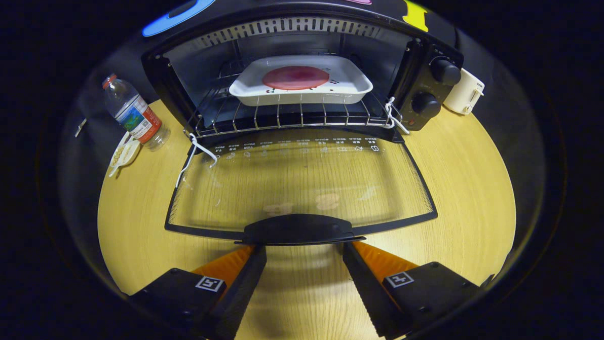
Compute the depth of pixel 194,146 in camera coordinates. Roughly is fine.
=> It's roughly 0.16 m from the lens.
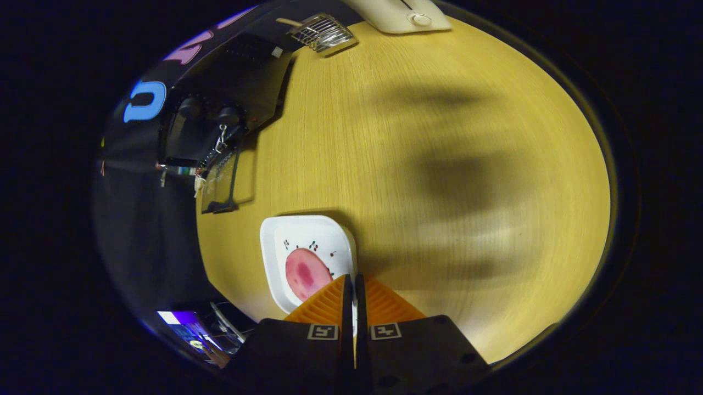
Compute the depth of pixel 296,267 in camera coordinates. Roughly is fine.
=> It's roughly 0.19 m from the lens.
